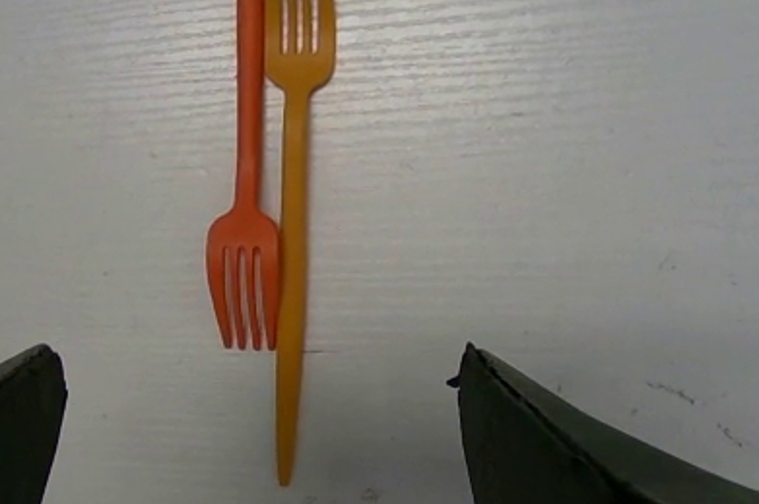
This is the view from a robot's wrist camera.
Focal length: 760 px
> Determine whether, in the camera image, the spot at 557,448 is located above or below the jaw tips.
below
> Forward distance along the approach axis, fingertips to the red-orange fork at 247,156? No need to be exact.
105 millimeters
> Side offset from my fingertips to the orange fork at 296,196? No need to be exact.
right by 7 millimeters
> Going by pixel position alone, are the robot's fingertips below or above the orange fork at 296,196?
below
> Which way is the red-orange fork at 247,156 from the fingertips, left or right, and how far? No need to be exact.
left by 9 millimeters
